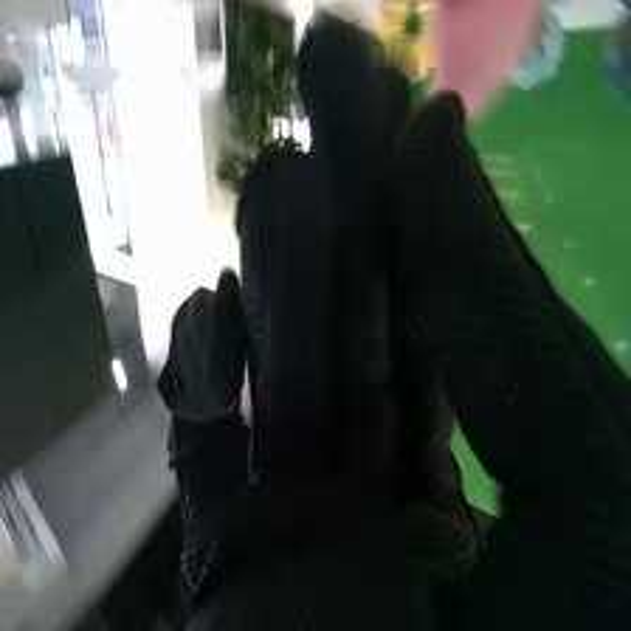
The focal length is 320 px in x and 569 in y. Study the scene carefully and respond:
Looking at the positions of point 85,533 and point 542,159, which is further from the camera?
point 85,533

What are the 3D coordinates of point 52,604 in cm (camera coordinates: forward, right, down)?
(205.6, -173.3, 106.6)

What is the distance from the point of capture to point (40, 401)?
29.35 inches

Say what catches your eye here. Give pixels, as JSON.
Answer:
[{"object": "pink flower", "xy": [483, 46]}]

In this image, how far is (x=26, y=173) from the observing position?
26.58 inches

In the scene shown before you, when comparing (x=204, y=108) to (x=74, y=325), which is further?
(x=204, y=108)

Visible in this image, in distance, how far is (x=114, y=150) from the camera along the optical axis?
3043 mm

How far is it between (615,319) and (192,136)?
279.5cm

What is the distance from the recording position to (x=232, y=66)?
8.681 feet

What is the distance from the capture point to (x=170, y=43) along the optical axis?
2618 mm

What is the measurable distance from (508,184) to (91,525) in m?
3.148

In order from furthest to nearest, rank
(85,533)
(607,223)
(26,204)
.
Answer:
(85,533)
(607,223)
(26,204)

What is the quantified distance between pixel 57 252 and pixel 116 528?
7.654 ft

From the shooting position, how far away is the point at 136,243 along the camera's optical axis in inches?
125.88

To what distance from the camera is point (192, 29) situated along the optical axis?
2.536 m

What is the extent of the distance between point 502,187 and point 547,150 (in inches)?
5.35

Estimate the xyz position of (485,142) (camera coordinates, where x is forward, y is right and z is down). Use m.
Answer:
(1.065, 0.564, -0.324)

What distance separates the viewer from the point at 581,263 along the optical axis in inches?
40.54
